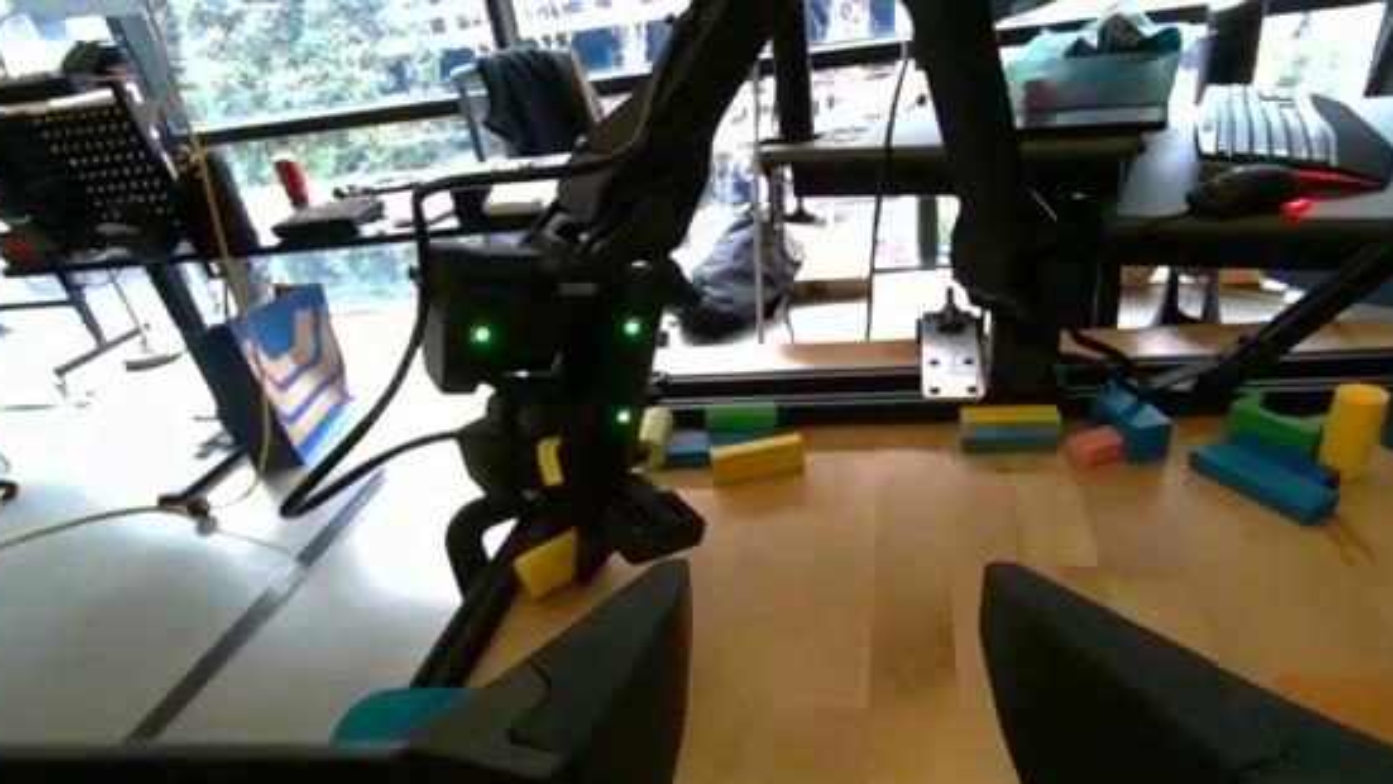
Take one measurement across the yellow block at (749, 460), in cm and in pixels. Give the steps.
Real size ≈ 7.3 cm
Endpoints: (710, 467), (803, 451)
Size in the image = √((803 − 710)² + (467 − 451)²) = 94 px
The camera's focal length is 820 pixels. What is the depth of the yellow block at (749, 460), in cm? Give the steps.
Depth = focal length × real size / size in the image = 820 × 7.3 / 94 = 63.7 cm
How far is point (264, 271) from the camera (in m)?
2.768
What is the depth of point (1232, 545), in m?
0.515
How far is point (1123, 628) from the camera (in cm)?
8.3
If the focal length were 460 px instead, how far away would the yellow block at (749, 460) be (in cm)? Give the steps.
Depth = focal length × real size / size in the image = 460 × 7.3 / 94 = 35.7 cm
